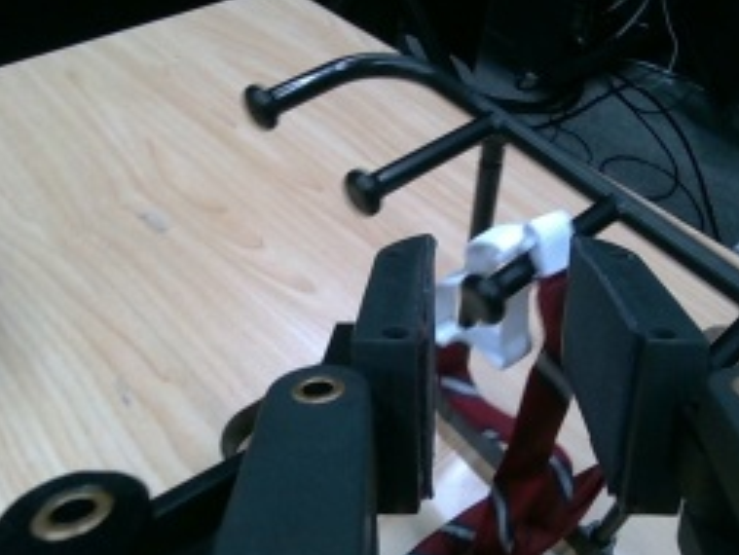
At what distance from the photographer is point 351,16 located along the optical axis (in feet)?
4.966

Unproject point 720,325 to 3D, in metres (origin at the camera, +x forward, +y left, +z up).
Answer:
(0.370, -0.218, -0.030)

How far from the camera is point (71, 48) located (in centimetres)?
56.0

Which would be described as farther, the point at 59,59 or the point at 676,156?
the point at 676,156

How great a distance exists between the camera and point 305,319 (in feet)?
1.221

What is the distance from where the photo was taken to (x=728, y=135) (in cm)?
162.3

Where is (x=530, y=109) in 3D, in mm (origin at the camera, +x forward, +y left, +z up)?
(1656, -433, 451)

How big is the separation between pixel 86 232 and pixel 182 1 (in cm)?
88.0

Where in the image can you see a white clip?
(550, 240)

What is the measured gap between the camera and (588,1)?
5.144 feet

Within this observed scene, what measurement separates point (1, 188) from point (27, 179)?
16 millimetres

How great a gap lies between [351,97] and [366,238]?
0.537 ft

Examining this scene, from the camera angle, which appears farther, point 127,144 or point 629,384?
point 127,144

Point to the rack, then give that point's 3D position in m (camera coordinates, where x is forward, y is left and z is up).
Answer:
(314, 86), at (0.191, 0.016, 0.057)

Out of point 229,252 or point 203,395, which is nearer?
point 203,395

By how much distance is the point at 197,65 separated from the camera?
0.550 m

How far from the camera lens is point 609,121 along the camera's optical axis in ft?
5.424

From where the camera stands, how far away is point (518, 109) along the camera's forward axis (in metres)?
1.652

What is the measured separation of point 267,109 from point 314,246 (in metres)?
0.229
